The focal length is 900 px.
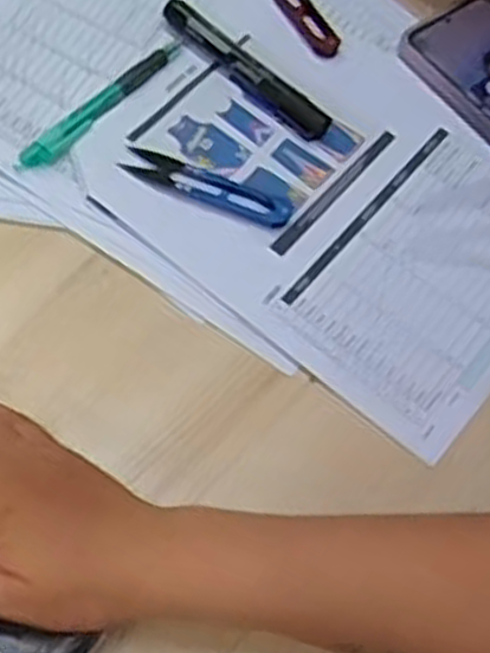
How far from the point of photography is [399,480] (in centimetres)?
48.3

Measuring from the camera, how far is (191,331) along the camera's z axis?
50.3 centimetres

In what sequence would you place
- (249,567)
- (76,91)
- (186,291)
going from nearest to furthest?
(249,567) → (186,291) → (76,91)

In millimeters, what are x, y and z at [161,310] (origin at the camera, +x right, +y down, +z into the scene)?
(-47, -8, 507)

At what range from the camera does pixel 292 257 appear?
0.527 meters

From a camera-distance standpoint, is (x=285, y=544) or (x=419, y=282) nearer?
(x=285, y=544)

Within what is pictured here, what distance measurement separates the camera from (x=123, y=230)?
516mm

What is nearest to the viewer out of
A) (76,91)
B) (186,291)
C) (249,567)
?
(249,567)

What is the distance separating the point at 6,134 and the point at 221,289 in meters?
0.161

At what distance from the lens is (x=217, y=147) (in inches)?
21.97

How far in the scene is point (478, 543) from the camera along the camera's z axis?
0.388 m

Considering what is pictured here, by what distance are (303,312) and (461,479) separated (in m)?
0.126

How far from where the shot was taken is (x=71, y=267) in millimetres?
509

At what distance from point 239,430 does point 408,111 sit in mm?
241

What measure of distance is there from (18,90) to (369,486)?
1.038ft

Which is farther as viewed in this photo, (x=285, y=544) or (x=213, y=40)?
(x=213, y=40)

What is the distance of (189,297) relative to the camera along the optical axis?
50.7 cm

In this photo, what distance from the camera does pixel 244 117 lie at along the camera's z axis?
1.877 feet

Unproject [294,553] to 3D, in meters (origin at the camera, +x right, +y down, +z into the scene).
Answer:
(0.022, 0.100, 0.389)

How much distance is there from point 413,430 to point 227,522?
0.135 meters

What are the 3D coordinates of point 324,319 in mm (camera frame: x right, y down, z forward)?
(45, -3, 513)

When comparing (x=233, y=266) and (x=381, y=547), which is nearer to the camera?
(x=381, y=547)

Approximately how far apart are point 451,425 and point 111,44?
1.041ft
